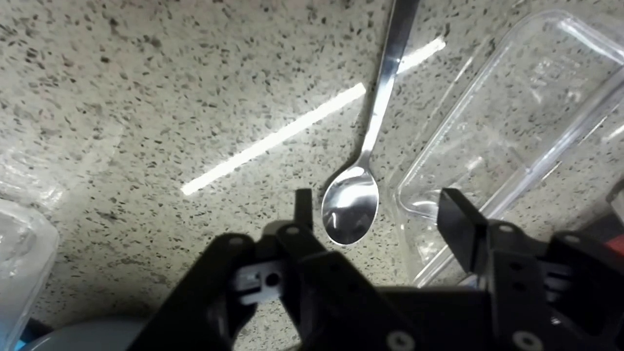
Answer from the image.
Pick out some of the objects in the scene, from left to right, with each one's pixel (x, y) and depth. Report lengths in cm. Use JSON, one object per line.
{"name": "clear plastic container", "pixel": [29, 243], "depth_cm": 21.6}
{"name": "silver metal spoon", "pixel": [350, 204], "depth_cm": 25.4}
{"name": "clear plastic container", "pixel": [533, 142], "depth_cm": 24.1}

